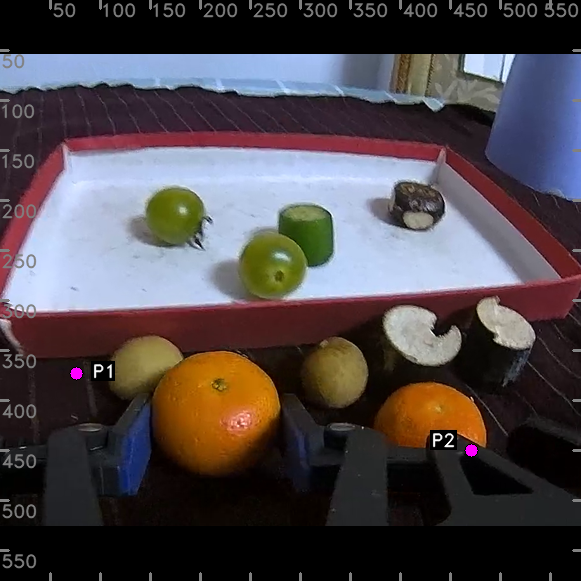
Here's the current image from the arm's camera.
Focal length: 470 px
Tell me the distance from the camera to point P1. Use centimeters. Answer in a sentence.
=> By my estimate, point P1 is 18.2 cm from the camera.
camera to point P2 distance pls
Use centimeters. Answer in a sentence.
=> Point P2 sits 8.9 cm from the camera.
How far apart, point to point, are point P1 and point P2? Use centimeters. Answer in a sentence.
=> Measured in 3D, the distance from point P1 to point P2 is 15.7 cm.
